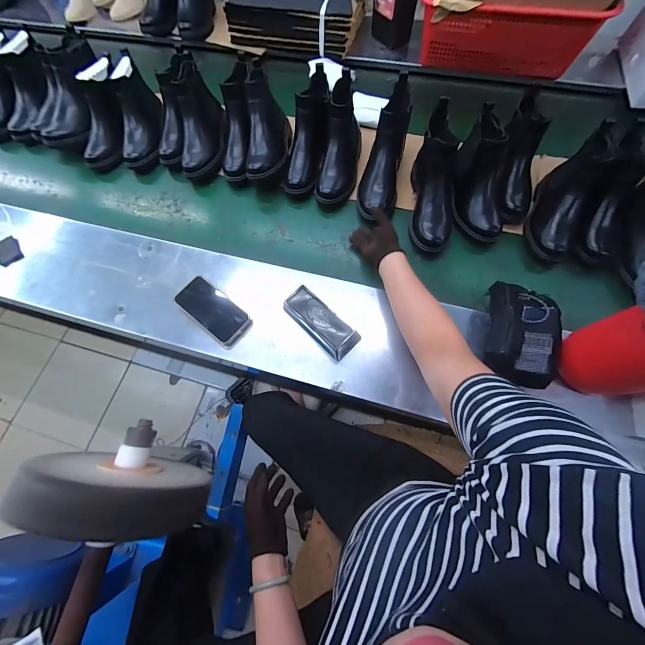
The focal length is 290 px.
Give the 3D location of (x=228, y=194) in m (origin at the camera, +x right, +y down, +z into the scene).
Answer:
(-0.250, -0.341, 0.777)

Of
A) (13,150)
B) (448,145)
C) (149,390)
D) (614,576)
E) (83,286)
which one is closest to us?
(614,576)

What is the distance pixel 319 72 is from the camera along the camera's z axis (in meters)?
0.665

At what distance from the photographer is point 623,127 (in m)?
0.547

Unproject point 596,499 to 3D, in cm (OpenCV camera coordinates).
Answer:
(16.0, 10.3, 17.0)

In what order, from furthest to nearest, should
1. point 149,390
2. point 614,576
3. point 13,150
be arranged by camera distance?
point 149,390
point 13,150
point 614,576

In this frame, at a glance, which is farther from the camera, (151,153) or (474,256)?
(151,153)

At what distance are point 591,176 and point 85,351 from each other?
2021 millimetres

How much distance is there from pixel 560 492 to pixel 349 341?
0.384m

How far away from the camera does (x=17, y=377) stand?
1380 millimetres

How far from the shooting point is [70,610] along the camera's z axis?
0.400m

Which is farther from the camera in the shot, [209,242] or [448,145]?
[209,242]

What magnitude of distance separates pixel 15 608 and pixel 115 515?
1.417 feet

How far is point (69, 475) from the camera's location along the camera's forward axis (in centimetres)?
37.5

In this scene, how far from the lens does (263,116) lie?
0.705 m

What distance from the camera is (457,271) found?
25.77 inches

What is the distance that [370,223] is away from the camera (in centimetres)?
69.4

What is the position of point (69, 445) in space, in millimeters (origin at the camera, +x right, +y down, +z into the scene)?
(-1305, 633, 1504)

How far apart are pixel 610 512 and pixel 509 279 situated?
555mm

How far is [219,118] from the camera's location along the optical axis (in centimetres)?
78.8

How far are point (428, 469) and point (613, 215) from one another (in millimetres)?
625

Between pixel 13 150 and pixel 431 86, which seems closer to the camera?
pixel 431 86

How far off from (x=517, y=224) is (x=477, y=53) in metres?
0.491
